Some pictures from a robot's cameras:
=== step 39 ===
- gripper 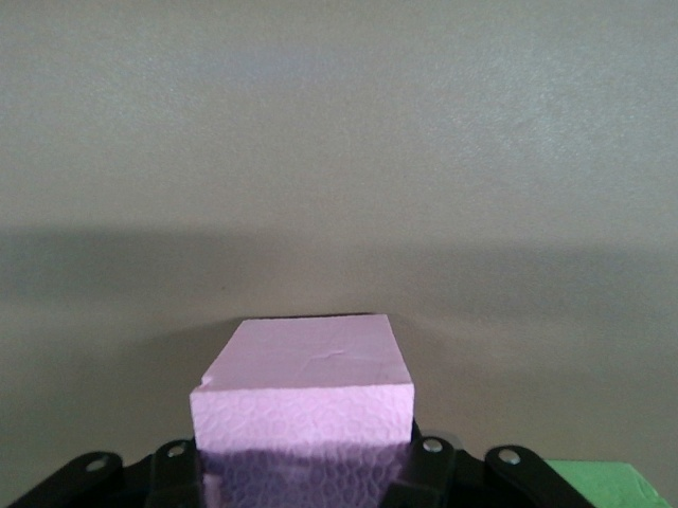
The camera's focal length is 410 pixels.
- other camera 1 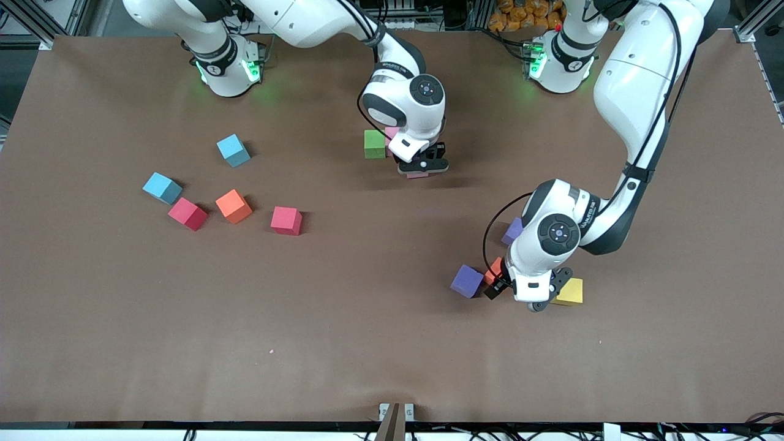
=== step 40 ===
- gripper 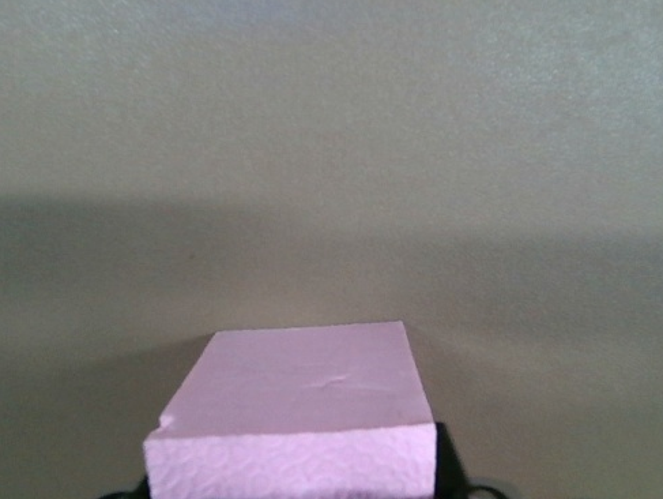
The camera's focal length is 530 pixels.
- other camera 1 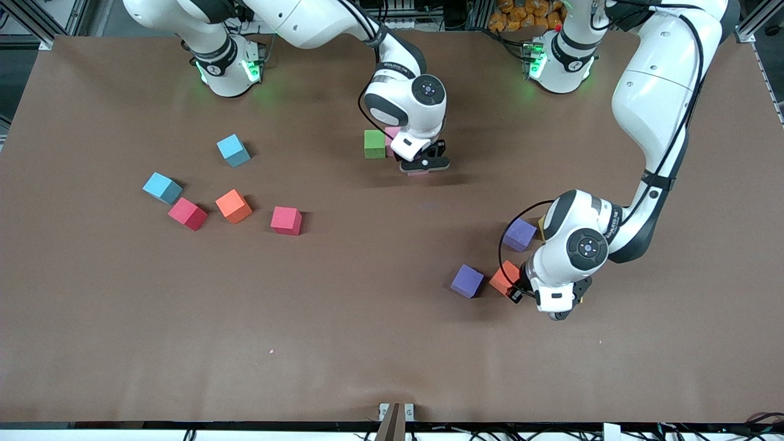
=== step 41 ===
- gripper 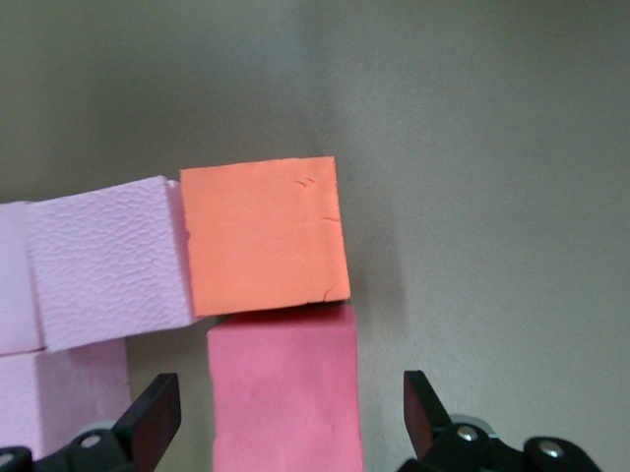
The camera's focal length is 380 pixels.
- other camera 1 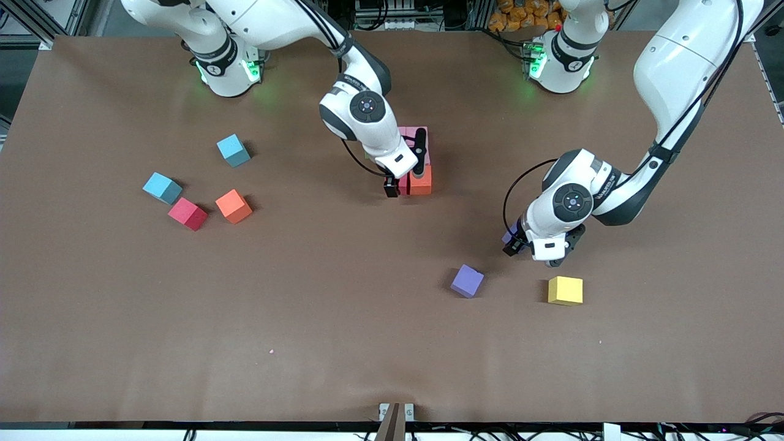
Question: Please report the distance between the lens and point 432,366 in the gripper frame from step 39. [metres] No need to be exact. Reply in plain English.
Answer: It's about 0.19m away.

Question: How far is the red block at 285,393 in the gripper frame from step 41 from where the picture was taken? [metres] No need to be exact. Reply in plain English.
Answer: It's about 0.14m away.

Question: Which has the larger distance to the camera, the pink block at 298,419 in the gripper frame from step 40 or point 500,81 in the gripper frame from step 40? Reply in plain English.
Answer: Point 500,81 in the gripper frame from step 40 is farther.

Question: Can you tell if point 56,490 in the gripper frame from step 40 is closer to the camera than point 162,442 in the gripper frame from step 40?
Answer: No.

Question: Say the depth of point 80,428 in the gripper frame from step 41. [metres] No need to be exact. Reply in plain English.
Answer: The camera is 0.17m from point 80,428 in the gripper frame from step 41.

